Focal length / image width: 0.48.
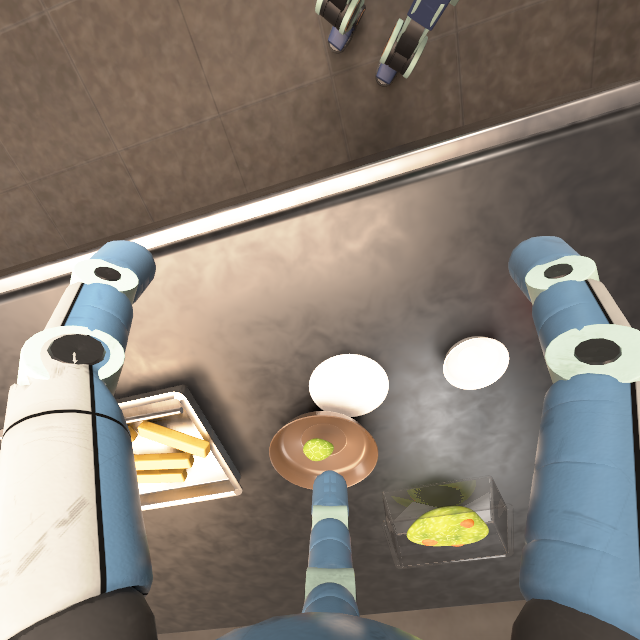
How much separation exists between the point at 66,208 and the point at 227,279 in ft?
4.293

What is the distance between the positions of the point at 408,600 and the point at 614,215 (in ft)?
4.593

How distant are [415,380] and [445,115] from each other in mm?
1078

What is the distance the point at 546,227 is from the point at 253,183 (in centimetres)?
112.4

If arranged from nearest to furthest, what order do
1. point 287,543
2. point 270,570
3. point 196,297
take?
1. point 196,297
2. point 287,543
3. point 270,570

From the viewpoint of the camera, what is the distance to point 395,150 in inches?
26.87

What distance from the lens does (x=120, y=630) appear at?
0.132ft

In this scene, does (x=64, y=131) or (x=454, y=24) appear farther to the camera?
(x=64, y=131)

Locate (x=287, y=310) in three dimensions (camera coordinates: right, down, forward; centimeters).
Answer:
(-6.6, -1.9, 64.9)

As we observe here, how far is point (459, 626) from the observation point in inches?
70.68

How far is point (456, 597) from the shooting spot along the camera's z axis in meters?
1.181

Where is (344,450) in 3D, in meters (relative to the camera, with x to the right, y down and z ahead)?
(0.063, 0.333, 0.821)

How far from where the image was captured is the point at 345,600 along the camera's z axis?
0.105 metres

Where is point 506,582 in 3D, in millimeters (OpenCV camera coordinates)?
(651, 916, 1122)

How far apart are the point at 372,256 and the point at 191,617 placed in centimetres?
164.3

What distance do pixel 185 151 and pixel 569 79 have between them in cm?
147.0

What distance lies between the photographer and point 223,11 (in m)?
1.103

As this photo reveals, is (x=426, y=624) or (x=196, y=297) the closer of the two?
(x=196, y=297)

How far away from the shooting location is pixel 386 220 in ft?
1.844

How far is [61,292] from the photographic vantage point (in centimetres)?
64.4

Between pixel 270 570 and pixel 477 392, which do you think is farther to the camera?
pixel 270 570

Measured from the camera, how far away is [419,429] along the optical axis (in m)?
0.793

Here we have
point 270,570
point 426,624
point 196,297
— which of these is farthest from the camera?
point 426,624
